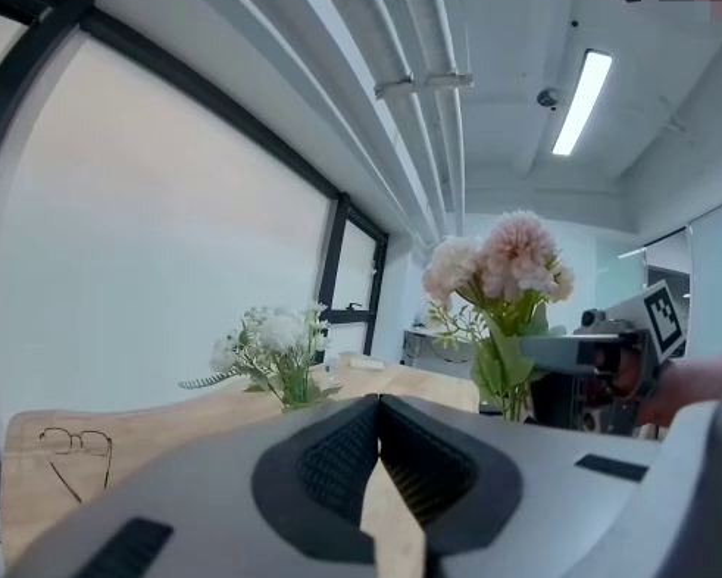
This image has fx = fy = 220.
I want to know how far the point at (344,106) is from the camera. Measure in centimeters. 90.7 cm from the camera.
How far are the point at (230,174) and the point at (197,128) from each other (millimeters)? Estimated: 235 mm.
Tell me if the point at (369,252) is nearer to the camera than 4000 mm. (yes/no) yes
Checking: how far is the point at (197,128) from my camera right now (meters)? Depth: 0.651 m.
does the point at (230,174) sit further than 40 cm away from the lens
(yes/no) yes
